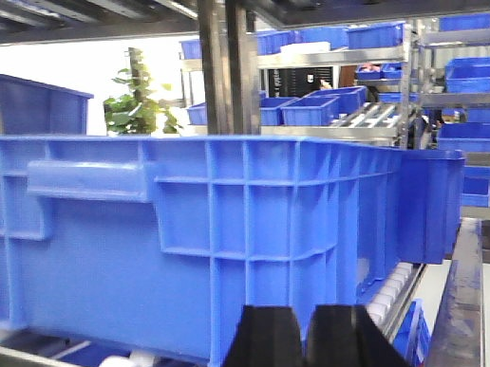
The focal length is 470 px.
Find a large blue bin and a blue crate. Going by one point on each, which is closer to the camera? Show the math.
Large blue bin: pixel (139, 242), depth ≈ 34.9 cm
Blue crate: pixel (33, 108), depth ≈ 122.7 cm
Depths: 34.9 < 122.7
Closer: large blue bin
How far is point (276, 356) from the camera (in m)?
0.093
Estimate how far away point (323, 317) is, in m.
0.109
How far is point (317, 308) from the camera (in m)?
0.112
